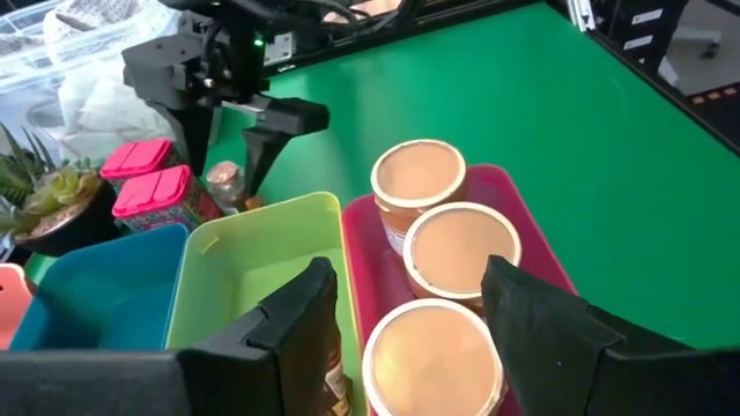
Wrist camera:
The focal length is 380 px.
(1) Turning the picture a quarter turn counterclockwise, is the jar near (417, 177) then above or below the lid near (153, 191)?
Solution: above
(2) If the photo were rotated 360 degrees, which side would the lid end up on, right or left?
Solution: left
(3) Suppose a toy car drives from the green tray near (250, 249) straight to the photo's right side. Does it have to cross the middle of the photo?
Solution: yes
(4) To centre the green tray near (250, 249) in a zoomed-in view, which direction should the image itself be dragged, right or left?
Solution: right
